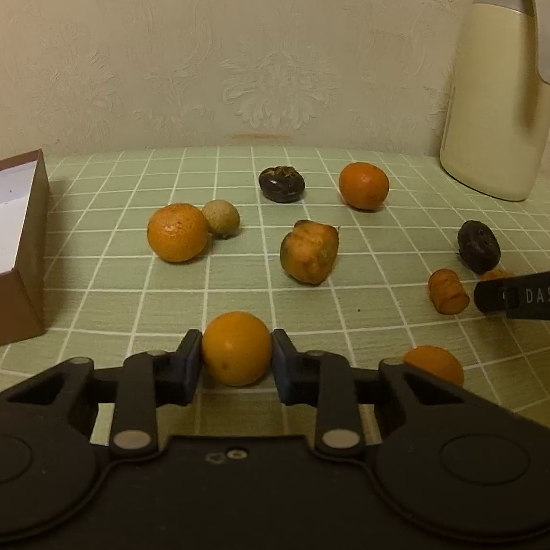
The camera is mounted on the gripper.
- Hey, how wide's the wrinkled brownish-orange fruit at (309, 251)?
(A) 3 cm (B) 7 cm (C) 2 cm (D) 1 cm
- (A) 3 cm
- the dark fruit at (281, 183) how wide
(A) 4 cm (B) 2 cm (C) 7 cm
- (A) 4 cm
- what is distance between the counter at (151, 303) and the larger mandarin at (178, 232)
(A) 5 cm (B) 16 cm (C) 9 cm (D) 31 cm
- (A) 5 cm
- Who's farther from the camera here, the pale round fruit at (221, 216) or the open brown box?
(A) the open brown box (B) the pale round fruit
- (B) the pale round fruit
- camera to the small round orange distance pls
(A) 65 cm (B) 6 cm (C) 14 cm (D) 30 cm
- (C) 14 cm
- Please compare the larger mandarin and the cream thermos jug and say which is nearer to the camera.
(A) the larger mandarin (B) the cream thermos jug
- (A) the larger mandarin
